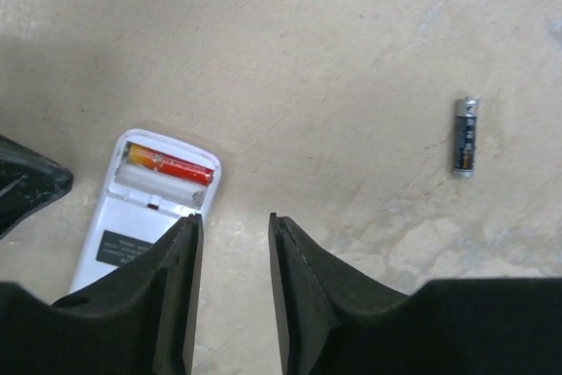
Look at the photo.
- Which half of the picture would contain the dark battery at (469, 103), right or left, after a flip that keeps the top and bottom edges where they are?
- Left.
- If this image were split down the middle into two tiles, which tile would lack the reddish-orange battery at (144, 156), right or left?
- Right.
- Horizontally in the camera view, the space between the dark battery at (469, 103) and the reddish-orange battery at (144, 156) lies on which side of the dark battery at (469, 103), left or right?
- Left.
